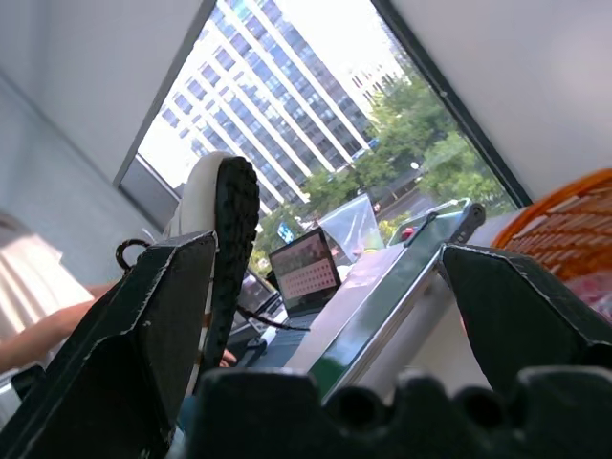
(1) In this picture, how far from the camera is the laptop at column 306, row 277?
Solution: approximately 1140 mm
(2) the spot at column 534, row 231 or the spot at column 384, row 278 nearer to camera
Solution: the spot at column 534, row 231
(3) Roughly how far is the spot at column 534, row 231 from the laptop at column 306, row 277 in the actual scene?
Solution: approximately 749 mm
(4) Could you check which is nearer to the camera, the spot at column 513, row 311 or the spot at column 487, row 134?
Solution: the spot at column 513, row 311
